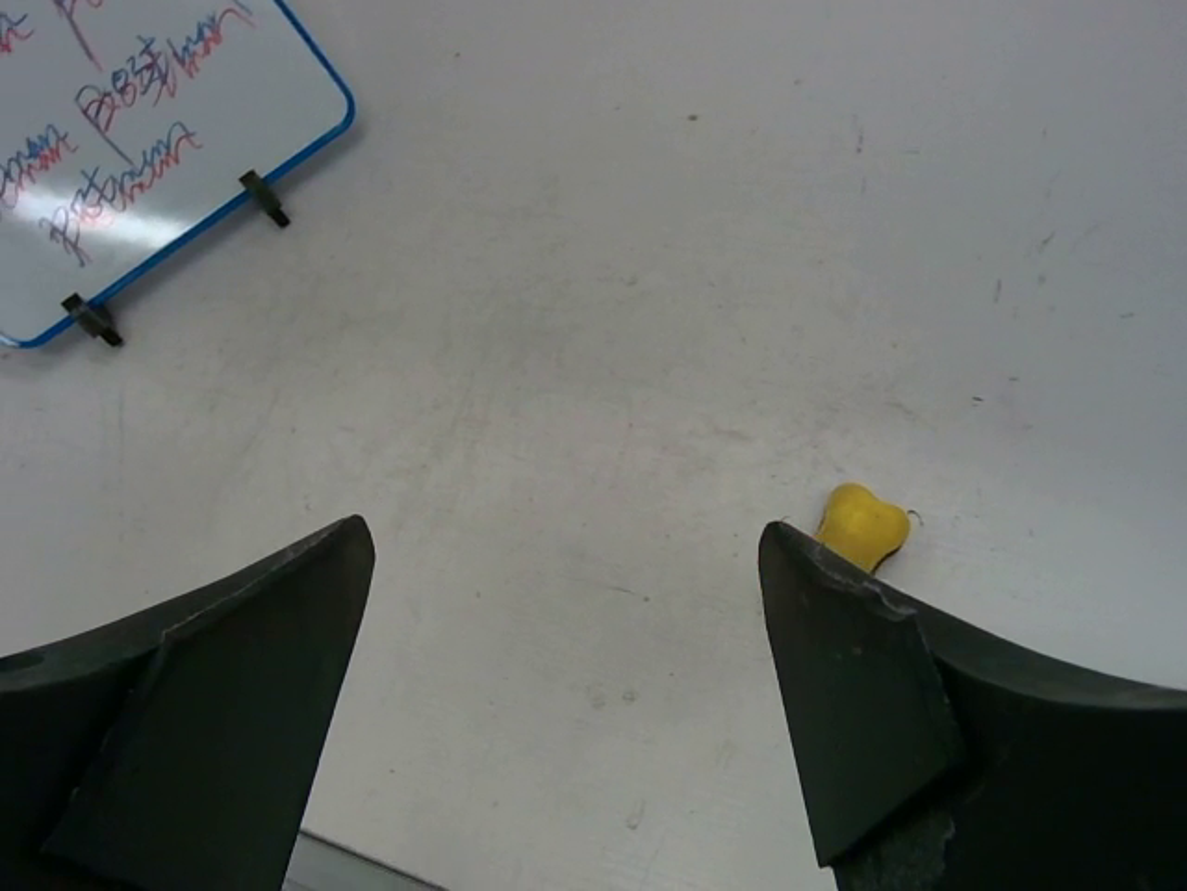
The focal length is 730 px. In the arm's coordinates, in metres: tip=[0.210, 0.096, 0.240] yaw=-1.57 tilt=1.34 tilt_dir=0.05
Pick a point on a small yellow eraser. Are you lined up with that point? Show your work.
Small yellow eraser: pixel (863, 528)
Where the gripper would land if it went straight down: (678, 691)
Gap right in the picture ≈ 0.093 m
Gap up in the picture ≈ 0.069 m
Picture right, in the arm's axes = (cos(yaw), sin(yaw)) = (cos(-1.57), sin(-1.57)) = (0.001, -1.000)
Picture up, in the arm's axes = (-sin(yaw), cos(yaw)) = (1.000, 0.001)
Move = gap right × picture right + gap up × picture up = 0.093 × (0.001, -1.000) + 0.069 × (1.000, 0.001) = (0.069, -0.093) m
New position = tip + move = (0.210, 0.096) + (0.069, -0.093) = (0.279, 0.003) m
Distance to move = √(0.069² + (-0.093)²) = 0.116 m
Lined up (within 0.02 m)? 0.116 ≥ 0.02, so no
